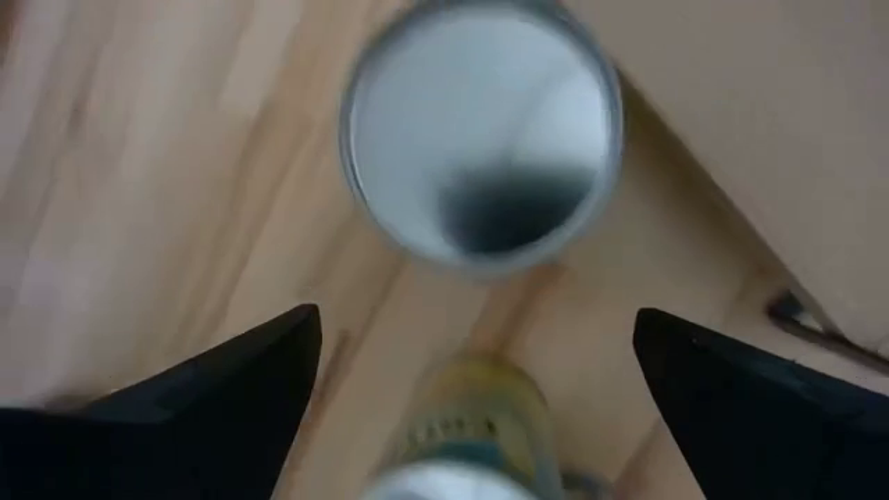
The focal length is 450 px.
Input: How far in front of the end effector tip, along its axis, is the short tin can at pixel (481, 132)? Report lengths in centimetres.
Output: 1.2 cm
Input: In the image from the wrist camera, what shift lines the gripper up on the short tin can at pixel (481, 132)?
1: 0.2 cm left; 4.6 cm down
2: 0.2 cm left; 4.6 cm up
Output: 2
